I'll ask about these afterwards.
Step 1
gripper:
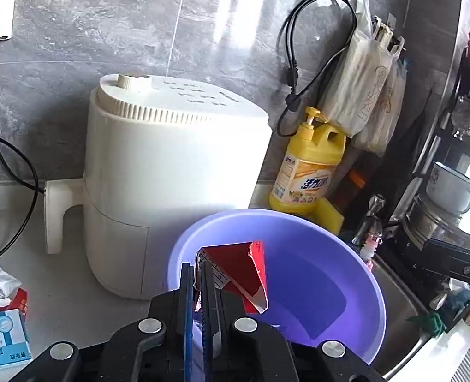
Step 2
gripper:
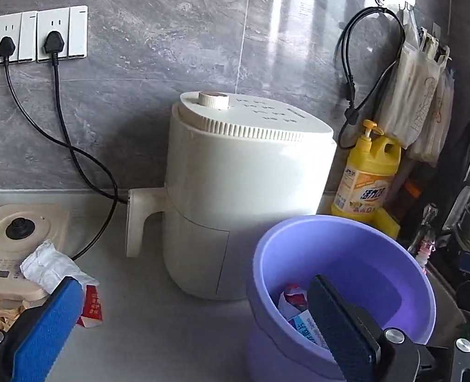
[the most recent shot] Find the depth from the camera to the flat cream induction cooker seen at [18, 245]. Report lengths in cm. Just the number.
35.1

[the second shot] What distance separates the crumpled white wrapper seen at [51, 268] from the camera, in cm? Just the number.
32.5

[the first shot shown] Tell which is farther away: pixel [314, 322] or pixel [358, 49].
pixel [358, 49]

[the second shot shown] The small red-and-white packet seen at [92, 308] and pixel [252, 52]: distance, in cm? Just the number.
47.4

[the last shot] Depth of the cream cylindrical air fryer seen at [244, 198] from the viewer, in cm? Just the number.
30.7

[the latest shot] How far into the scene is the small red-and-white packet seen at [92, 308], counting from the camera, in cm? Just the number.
31.5

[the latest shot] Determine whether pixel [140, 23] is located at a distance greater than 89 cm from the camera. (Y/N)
N

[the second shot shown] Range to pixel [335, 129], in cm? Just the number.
58.4

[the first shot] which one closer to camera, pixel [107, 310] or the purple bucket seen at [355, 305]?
purple bucket seen at [355, 305]

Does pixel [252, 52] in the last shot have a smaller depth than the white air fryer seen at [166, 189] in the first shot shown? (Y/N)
N

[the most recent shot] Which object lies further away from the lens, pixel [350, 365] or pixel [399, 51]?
pixel [399, 51]

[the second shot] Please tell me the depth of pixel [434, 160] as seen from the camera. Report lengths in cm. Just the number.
58.8

